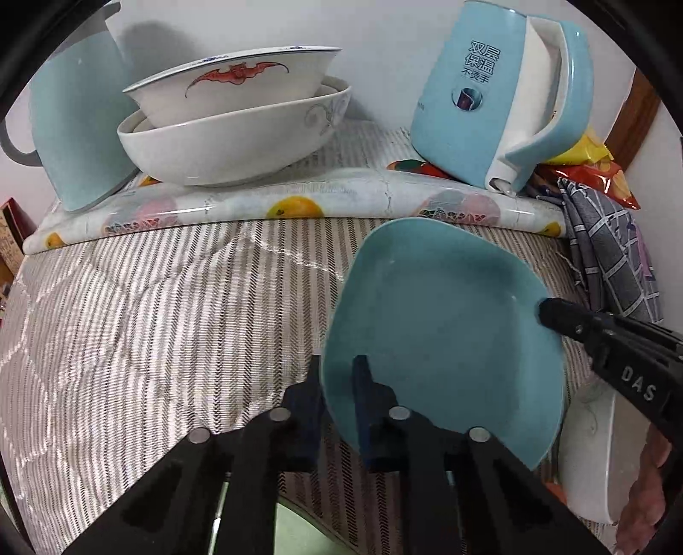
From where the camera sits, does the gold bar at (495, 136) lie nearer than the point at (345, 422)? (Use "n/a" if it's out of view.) n/a
What's the 3D distance the point at (354, 345) to the teal plate at (444, 324), in millimeters? A rough figure will do. (Use "n/a" if it's out of view.) 58 mm
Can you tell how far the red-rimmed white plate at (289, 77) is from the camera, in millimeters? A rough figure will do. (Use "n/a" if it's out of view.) n/a
i need the depth for the point at (457, 207)
(Unit: millimeters) A rough figure will do. 174 mm
